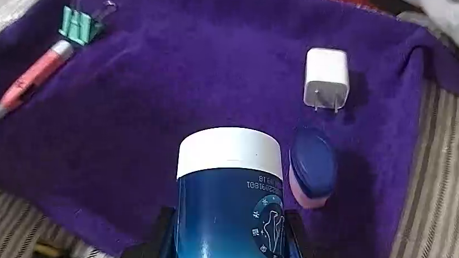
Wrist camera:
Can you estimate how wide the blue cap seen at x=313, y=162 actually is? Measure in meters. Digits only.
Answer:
0.022
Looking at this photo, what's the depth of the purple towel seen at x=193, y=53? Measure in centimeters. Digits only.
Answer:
25.6
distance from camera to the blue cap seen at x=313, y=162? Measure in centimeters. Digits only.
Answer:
16.2
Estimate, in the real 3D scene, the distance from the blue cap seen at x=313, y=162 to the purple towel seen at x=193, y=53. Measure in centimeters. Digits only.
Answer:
13.8
